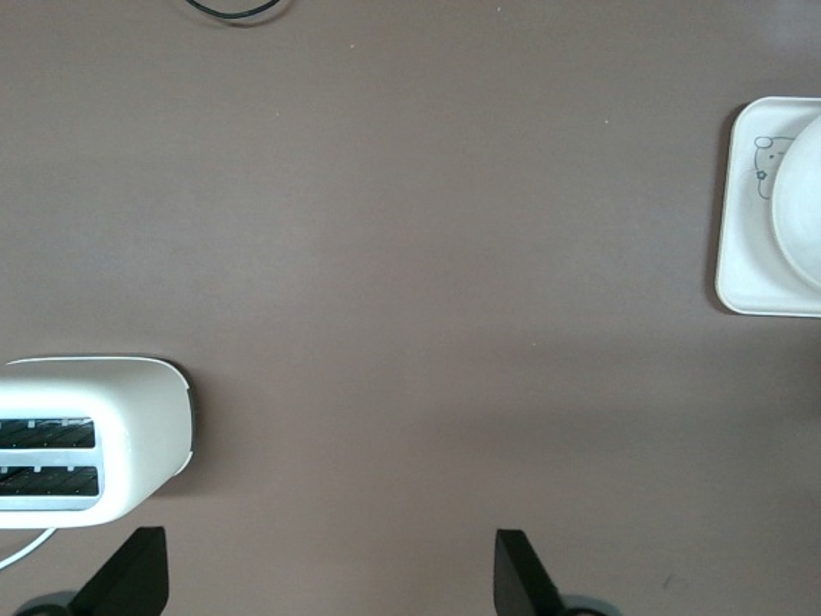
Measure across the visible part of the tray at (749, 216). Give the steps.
True size ~ 22.3 cm
Opposite edges: (768, 98), (768, 314)
Size in pixels = 314 - 98 = 216 px
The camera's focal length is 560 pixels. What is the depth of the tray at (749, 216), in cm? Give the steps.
Depth = focal length * true size / size in pixels = 560 * 22.3 / 216 = 57.8 cm
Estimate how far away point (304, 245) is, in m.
0.600
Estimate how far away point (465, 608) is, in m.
0.637
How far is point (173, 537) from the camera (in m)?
0.637
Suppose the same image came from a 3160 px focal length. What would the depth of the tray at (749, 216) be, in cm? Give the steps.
Depth = focal length * true size / size in pixels = 3160 * 22.3 / 216 = 326.2 cm
